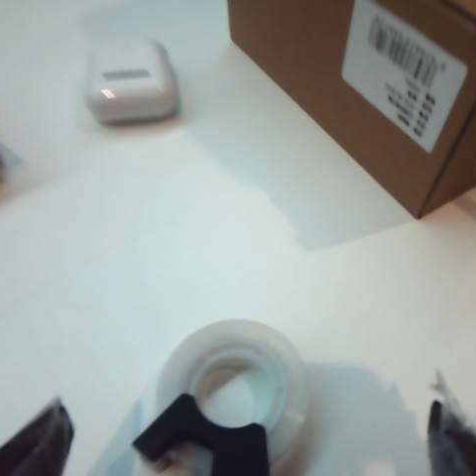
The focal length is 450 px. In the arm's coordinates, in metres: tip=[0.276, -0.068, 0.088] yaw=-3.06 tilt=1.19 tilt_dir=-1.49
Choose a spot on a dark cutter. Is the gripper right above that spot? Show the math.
Dark cutter: pixel (208, 441)
Where the gripper would land: (255, 463)
Gap right in the image: about -0.014 m
Gap up in the image: about 0.006 m
Image right, in the arm's axes = (cos(yaw), sin(yaw)) = (cos(-3.06), sin(-3.06)) = (-0.997, -0.082)
Image up, in the arm's axes = (-sin(yaw), cos(yaw)) = (0.082, -0.997)
Move = gap right * image right + gap up * image up = -0.014 * (-0.997, -0.082) + 0.006 * (0.082, -0.997) = (0.014, -0.005) m
Goal = tip + move = (0.276, -0.068) + (0.014, -0.005) = (0.290, -0.073) m
Distance to move = sqrt(0.014^2 + (-0.005)^2) = 0.015 m
Lined up (within 0.02 m)? 0.015 < 0.02, so yes
